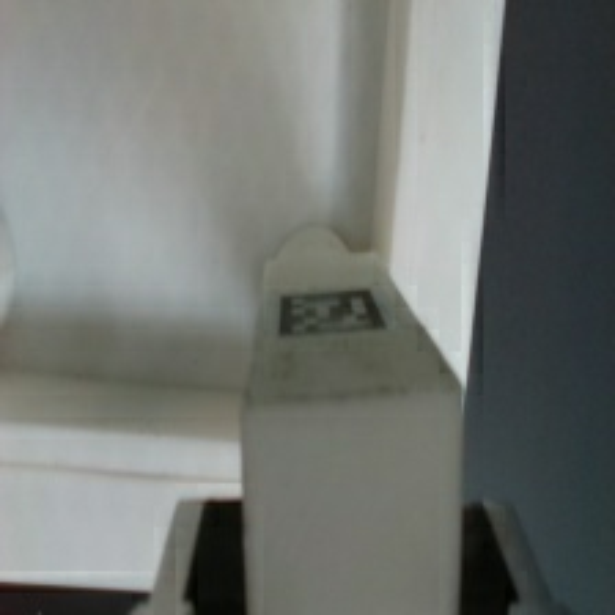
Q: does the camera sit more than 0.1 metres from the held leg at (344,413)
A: Nope
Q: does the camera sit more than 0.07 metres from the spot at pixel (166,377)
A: Yep
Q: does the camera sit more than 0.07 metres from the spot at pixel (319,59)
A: Yep
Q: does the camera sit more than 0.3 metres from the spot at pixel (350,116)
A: Nope
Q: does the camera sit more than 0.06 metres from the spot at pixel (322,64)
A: Yep
